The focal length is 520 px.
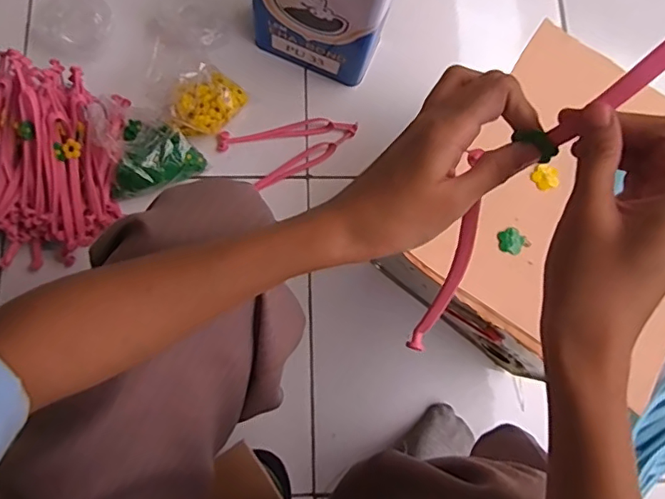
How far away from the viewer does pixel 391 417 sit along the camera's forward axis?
67.8cm

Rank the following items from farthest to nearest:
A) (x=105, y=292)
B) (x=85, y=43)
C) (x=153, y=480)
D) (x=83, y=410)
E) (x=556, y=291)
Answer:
(x=85, y=43)
(x=153, y=480)
(x=83, y=410)
(x=105, y=292)
(x=556, y=291)

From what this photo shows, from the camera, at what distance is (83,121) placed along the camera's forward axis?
60.7cm

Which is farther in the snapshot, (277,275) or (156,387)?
(156,387)

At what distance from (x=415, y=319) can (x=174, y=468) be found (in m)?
0.379

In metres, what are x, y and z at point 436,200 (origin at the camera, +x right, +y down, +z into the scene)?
(0.050, -0.025, 0.255)

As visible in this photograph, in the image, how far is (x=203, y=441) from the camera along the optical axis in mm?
387

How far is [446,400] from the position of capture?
685 mm

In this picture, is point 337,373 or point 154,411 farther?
point 337,373

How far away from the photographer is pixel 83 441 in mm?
343

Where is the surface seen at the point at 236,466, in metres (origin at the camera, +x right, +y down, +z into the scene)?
(-0.096, 0.210, 0.537)

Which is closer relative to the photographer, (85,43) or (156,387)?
(156,387)

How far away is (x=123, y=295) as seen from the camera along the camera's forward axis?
27.5 cm

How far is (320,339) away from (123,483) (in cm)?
35.3

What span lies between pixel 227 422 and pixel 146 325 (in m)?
0.162

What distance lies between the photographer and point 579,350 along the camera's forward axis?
0.757 feet

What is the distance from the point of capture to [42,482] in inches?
14.19

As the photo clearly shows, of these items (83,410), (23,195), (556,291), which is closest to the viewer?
(556,291)

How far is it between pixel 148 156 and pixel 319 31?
263 mm

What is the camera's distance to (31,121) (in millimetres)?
571

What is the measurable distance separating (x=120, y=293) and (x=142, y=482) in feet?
0.547

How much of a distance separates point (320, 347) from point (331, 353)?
0.051ft

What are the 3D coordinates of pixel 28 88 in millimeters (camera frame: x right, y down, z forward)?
(-345, -183, 563)
